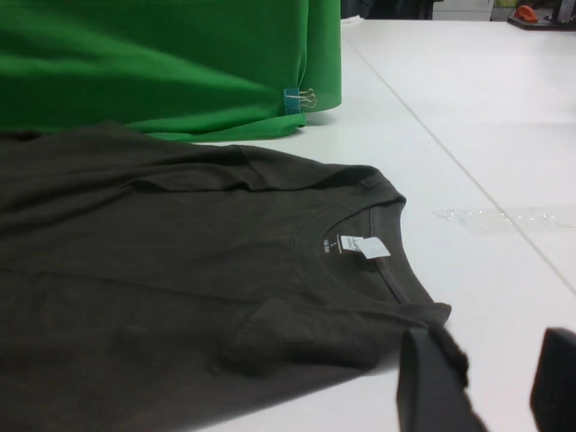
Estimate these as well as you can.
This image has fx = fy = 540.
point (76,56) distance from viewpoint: 58.9 centimeters
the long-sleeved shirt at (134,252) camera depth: 39.5 centimeters
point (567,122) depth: 70.1 centimeters
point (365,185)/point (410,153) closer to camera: point (365,185)
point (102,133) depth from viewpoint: 57.6 centimeters
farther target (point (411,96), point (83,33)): point (411,96)
